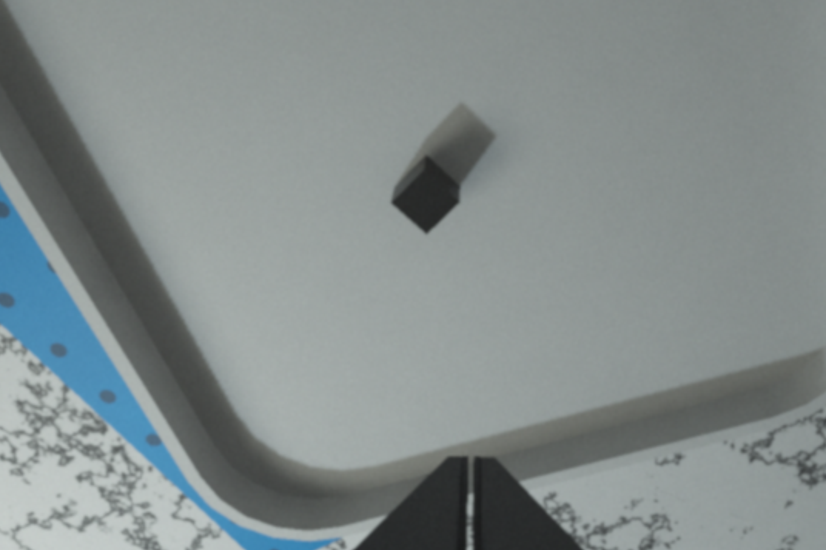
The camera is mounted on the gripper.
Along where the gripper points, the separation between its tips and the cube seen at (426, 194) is 14.6 cm.
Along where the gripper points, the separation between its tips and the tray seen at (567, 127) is 16.5 cm.
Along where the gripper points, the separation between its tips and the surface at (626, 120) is 16.6 cm.
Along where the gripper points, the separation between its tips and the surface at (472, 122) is 16.4 cm.
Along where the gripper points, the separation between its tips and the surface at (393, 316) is 16.6 cm.
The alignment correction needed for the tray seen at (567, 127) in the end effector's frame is 3.6 cm right and 3.4 cm up.
